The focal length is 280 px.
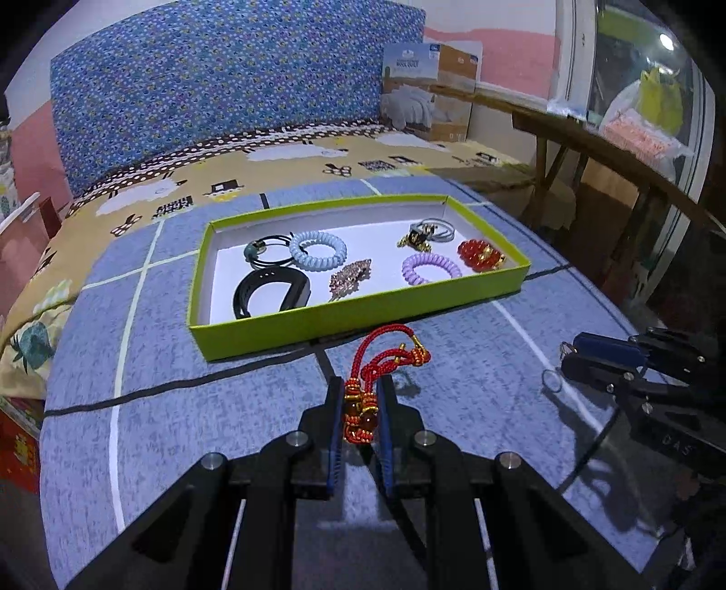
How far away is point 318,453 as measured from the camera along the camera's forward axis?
70 mm

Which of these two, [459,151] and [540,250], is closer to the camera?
[540,250]

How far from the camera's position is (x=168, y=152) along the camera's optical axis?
35.14 inches

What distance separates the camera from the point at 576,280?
26.4 cm

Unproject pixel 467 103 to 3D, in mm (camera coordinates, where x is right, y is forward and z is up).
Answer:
(542, 1033, 1044)

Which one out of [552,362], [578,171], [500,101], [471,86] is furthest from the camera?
[471,86]

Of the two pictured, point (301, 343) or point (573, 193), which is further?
point (573, 193)

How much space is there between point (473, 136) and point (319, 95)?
824mm

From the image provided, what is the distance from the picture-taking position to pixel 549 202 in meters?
0.798

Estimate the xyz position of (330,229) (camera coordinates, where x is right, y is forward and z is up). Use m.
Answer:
(-0.031, 0.292, 0.089)

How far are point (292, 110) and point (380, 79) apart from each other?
20.06 inches

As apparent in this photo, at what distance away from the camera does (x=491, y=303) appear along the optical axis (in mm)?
224

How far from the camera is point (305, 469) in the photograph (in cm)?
6.4

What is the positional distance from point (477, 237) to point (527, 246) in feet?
0.287

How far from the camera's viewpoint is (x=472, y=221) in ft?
0.935

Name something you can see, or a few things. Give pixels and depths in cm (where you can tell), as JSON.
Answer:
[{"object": "green tray", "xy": [363, 313], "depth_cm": 17.9}, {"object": "red cord bracelet", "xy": [377, 372]}]

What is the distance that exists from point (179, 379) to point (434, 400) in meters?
0.165

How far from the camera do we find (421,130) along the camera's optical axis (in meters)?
1.099
